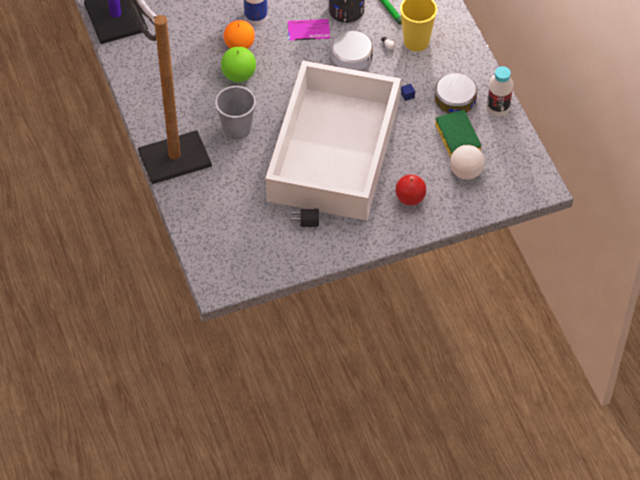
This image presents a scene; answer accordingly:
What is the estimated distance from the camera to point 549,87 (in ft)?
13.435

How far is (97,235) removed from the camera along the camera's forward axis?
4666 mm

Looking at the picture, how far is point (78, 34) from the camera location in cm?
504.3

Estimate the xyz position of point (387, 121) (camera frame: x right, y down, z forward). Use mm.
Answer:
(132, -231, 3619)

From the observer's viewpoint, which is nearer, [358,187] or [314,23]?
[358,187]

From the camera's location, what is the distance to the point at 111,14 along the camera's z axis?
3845 mm

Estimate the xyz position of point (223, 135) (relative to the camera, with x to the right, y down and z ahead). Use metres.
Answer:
(-0.192, -0.208, 3.693)

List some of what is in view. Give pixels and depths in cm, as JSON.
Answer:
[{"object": "bottle", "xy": [500, 92], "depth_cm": 365.9}, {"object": "card", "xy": [308, 29], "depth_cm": 385.1}]

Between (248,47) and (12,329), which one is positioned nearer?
(248,47)

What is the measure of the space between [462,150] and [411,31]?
0.314 metres

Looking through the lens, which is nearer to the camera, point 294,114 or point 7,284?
point 294,114

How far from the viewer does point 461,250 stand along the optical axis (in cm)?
464.2

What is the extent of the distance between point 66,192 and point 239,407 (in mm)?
777

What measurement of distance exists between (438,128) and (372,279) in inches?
37.93

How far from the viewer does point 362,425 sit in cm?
435.8

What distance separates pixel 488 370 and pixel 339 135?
98.6cm

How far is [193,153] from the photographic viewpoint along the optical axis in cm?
364.9

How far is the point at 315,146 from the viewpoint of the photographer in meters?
3.674
